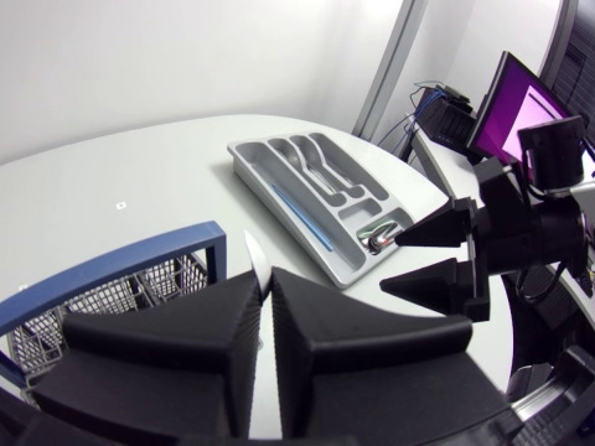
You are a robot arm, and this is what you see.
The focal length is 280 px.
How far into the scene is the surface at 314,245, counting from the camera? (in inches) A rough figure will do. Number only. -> 17
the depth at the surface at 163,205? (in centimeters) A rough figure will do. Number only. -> 46
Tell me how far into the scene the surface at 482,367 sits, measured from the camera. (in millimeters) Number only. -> 397
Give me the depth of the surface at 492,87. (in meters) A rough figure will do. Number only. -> 0.80
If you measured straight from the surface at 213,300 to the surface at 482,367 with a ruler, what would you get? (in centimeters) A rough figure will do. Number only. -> 57
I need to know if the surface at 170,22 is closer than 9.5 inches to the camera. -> no
